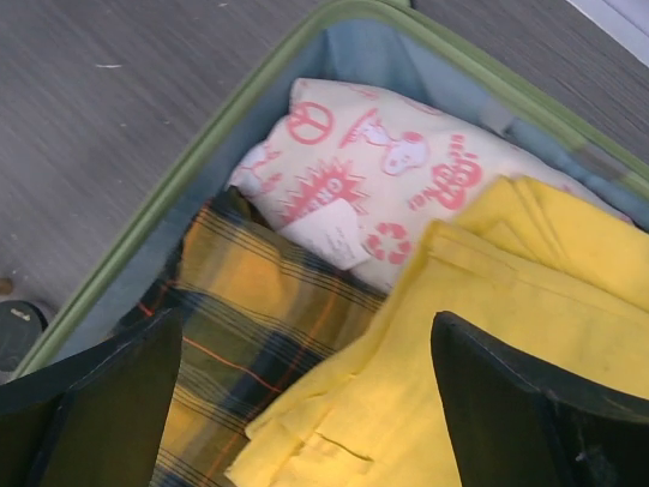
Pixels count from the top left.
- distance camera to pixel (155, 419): 122 mm
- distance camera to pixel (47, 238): 433 mm
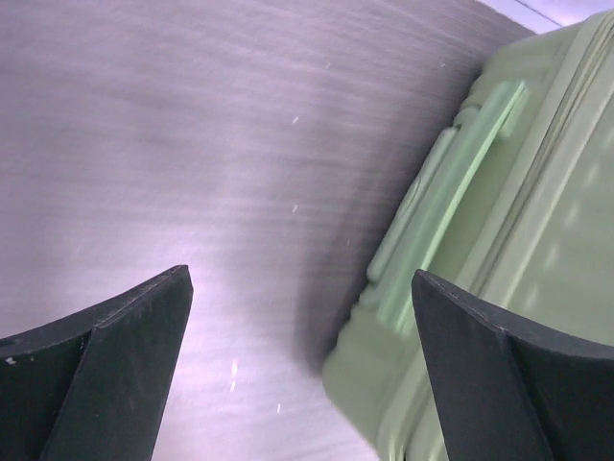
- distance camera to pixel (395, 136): 357 mm
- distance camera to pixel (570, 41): 267 mm
